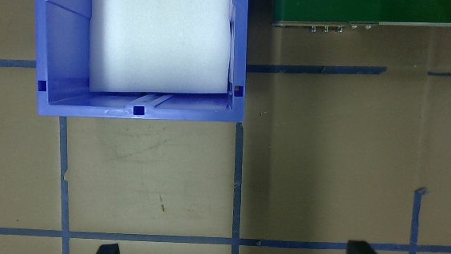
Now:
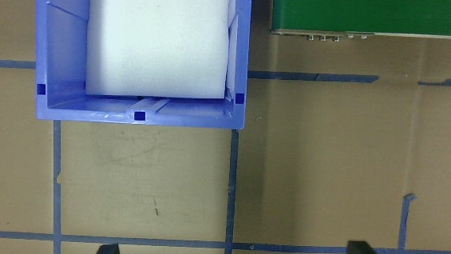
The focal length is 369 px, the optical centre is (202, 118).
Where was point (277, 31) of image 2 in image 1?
[278, 23]
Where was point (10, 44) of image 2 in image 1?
[16, 44]
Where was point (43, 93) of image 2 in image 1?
[44, 89]
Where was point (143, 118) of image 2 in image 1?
[142, 113]
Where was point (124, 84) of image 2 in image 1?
[127, 80]
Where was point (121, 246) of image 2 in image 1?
[128, 243]
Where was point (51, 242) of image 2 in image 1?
[60, 239]
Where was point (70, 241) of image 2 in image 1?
[78, 238]
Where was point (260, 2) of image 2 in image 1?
out of view
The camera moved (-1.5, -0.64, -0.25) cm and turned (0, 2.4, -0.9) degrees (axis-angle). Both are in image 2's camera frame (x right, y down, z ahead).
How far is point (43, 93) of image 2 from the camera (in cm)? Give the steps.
In image 1: (44, 89)
Lens distortion: small
With the camera's turn undone = (44, 89) rotated by (0, -2.4, 0.9) degrees = (26, 86)
Shift in x = 26 - 43 = -17 px
Pixels from centre = 26 - 202 = -176 px
Depth = (focal length × move right - pixels from centre × move ahead) / shift = (369 × (-1.5) - (-176) × (-0.25)) / (-17) = (-553.5 - 44) / (-17) = -597.5 / (-17) = 35.1 cm
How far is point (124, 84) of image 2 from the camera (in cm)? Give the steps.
In image 1: (127, 80)
Lens distortion: small
With the camera's turn undone = (127, 80) rotated by (0, -2.4, 0.9) degrees = (111, 78)
Shift in x = 111 - 124 = -13 px
Pixels from centre = 111 - 202 = -91 px
Depth = (focal length × move right - pixels from centre × move ahead) / shift = (369 × (-1.5) - (-91) × (-0.25)) / (-13) = (-553.5 - 22.75) / (-13) = -576.25 / (-13) = 44.3 cm
